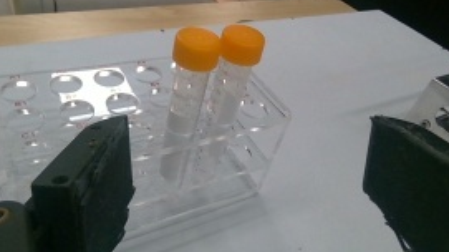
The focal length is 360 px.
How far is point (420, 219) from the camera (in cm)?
8.0
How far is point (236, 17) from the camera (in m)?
0.518
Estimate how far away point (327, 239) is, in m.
0.240
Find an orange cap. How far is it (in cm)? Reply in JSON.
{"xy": [196, 45], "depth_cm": 15.4}
